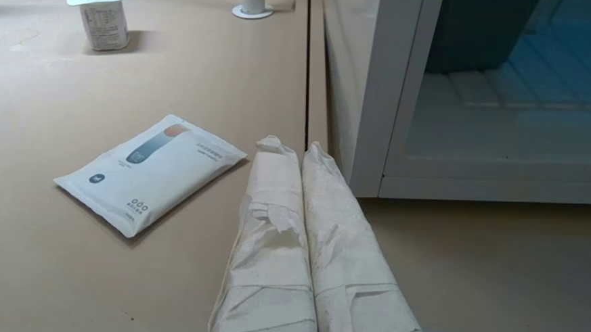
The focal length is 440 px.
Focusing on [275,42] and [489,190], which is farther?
[275,42]

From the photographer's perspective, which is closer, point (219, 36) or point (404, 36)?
point (404, 36)

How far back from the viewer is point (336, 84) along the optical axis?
0.398 meters

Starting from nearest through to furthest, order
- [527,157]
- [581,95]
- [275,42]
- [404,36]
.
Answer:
[404,36] → [527,157] → [581,95] → [275,42]

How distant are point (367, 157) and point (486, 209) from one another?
0.108 meters

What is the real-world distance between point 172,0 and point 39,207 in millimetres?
438

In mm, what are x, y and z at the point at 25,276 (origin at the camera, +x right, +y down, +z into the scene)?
(-178, 72, 270)

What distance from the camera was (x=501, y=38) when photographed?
36.4 cm

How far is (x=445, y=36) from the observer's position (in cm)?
35.1

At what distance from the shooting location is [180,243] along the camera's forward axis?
0.976 ft

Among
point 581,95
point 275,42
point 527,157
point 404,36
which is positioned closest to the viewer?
point 404,36

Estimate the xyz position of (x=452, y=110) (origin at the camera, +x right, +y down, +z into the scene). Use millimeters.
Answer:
(115, -40, 338)

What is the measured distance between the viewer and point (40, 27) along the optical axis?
57.4 cm

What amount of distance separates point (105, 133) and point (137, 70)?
0.121 meters

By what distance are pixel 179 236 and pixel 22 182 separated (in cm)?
14.9

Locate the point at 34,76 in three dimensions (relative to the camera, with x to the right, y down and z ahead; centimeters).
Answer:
(-29.0, -10.0, 47.0)

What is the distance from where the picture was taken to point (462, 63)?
0.372 metres

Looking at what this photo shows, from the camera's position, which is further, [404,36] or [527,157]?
[527,157]

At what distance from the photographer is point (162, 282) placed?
0.272 m

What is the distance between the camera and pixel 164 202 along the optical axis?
1.035 feet

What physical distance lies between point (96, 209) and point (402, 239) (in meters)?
0.220

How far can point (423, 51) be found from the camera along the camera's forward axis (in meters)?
0.250

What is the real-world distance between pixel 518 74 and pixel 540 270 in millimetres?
170
